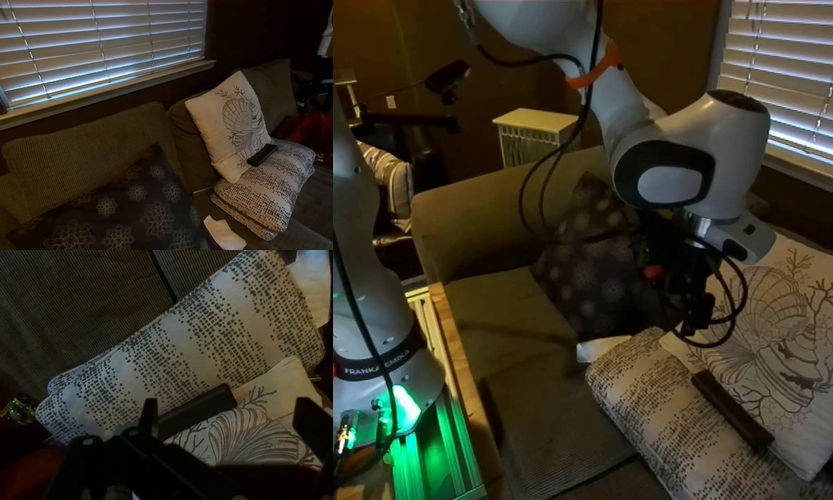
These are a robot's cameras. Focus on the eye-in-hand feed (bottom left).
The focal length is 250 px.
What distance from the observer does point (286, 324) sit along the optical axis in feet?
1.477

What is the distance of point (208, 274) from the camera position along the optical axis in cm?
54.3

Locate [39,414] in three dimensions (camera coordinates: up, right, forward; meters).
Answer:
(-0.080, -0.255, 0.528)

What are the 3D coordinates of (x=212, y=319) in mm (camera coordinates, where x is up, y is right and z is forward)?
(97, 80, 442)

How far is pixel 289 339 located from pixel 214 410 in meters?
0.191

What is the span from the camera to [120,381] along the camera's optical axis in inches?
18.49

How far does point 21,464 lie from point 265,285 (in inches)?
26.49

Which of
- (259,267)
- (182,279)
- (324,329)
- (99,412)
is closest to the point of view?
(259,267)

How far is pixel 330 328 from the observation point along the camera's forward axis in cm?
60.0

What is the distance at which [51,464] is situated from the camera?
2.034 feet

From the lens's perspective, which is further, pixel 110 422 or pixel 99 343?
pixel 99 343

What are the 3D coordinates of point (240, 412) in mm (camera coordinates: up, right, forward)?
(-69, 137, 463)

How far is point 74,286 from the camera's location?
1.858 ft

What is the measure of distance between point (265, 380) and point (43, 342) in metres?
0.495

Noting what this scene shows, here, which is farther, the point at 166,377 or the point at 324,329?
the point at 324,329

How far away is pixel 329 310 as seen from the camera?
57.7 cm

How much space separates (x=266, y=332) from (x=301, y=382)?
0.114 meters

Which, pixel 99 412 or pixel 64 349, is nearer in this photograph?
pixel 99 412

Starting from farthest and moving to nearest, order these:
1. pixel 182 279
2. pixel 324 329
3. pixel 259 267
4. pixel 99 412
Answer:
pixel 324 329, pixel 182 279, pixel 99 412, pixel 259 267

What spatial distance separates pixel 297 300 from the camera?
0.449 m

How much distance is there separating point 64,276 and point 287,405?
0.522 m

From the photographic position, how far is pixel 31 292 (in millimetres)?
566

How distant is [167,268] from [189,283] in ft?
0.182
